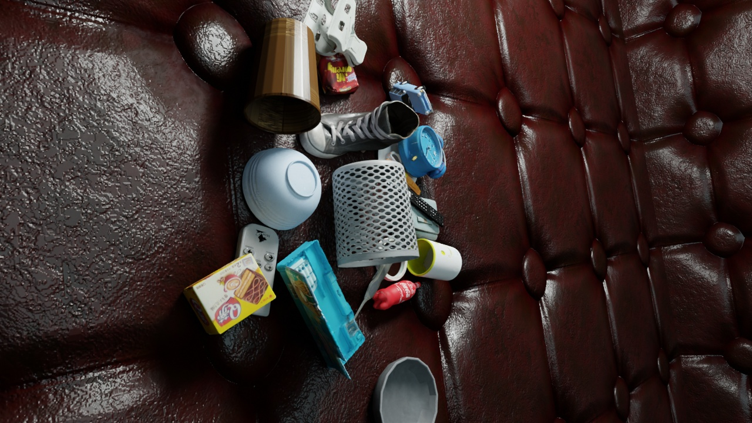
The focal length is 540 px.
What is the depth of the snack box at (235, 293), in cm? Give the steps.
Opposite edges: (195, 315), (263, 275)
True span parallel to the image plane: about 12.1 cm
Span in pixels = sqrt((263 - 195)^2 + (315 - 275)^2) = 79 px
Distance = focal length * true span / span in pixels = 540 * 12.1 / 79 = 82.7 cm
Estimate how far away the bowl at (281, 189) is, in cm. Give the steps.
Opposite edges: (281, 147), (281, 230)
True span parallel to the image plane: about 14.5 cm
Span in pixels = 230 - 147 = 83 px
Distance = focal length * true span / span in pixels = 540 * 14.5 / 83 = 94.3 cm
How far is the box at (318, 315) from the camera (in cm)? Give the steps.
Opposite edges: (288, 255), (349, 378)
True span parallel to the image plane: about 24.3 cm
Span in pixels = sqrt((349 - 288)^2 + (378 - 255)^2) = 137 px
Distance = focal length * true span / span in pixels = 540 * 24.3 / 137 = 95.8 cm
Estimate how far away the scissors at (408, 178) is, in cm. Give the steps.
Opposite edges: (389, 152), (421, 192)
True span parallel to the image plane: about 11.5 cm
Span in pixels = sqrt((421 - 389)^2 + (192 - 152)^2) = 51 px
Distance = focal length * true span / span in pixels = 540 * 11.5 / 51 = 121.8 cm
